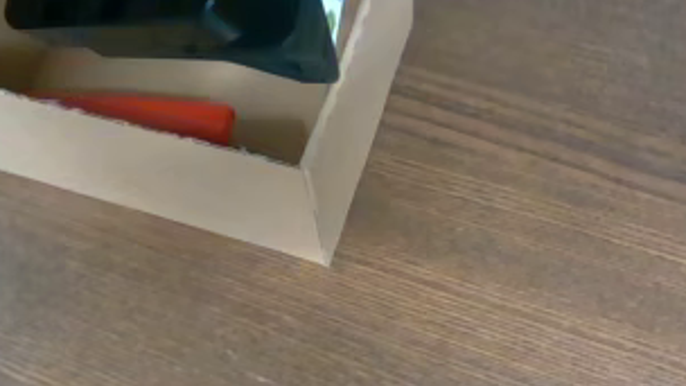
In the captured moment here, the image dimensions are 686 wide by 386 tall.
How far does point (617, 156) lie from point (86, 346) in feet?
0.836

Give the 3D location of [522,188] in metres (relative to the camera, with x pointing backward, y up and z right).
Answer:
(-0.339, 0.002, 0.080)

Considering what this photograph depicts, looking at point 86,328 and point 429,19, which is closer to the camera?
point 86,328

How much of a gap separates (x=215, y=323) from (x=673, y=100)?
0.234 metres

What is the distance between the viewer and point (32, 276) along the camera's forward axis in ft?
1.102

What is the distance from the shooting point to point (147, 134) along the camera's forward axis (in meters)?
0.266

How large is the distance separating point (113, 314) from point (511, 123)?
20.5 cm

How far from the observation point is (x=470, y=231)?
1.092 feet

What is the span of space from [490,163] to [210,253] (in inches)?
5.34

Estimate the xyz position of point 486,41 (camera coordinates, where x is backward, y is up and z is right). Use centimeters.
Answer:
(-37.3, 7.4, 7.0)

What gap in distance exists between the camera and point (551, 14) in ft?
1.237

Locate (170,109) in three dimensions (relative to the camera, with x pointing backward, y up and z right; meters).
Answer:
(-0.358, 0.041, -0.086)

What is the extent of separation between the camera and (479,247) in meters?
0.330

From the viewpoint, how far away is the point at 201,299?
32.7cm

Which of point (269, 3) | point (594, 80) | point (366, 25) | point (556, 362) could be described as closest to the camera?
point (269, 3)

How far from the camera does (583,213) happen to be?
13.12 inches

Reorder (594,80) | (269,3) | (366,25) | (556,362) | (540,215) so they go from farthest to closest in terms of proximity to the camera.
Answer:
(594,80)
(540,215)
(556,362)
(366,25)
(269,3)

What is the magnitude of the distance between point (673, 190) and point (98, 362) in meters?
0.266

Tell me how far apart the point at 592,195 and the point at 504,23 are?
99mm

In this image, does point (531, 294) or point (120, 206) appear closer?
point (531, 294)

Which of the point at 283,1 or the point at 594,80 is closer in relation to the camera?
the point at 283,1

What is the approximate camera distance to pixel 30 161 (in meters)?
0.333

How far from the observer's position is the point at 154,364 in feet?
1.036
